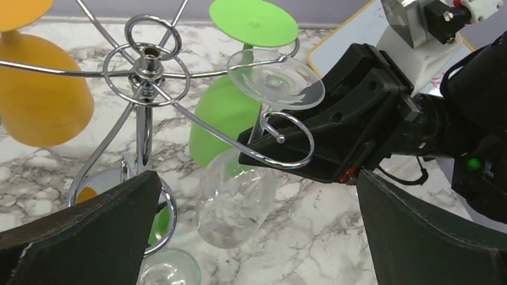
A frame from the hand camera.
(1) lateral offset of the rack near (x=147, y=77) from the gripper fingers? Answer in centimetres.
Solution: Roughly 7.8 centimetres left for the rack near (x=147, y=77).
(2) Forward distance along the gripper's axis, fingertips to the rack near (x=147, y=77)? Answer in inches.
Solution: The rack near (x=147, y=77) is 3.6 inches ahead.
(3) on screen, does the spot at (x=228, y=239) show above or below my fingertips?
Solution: The spot at (x=228, y=239) appears below the fingertips in the image.
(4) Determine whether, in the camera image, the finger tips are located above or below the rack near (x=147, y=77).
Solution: In the camera image, the finger tips are below the rack near (x=147, y=77).
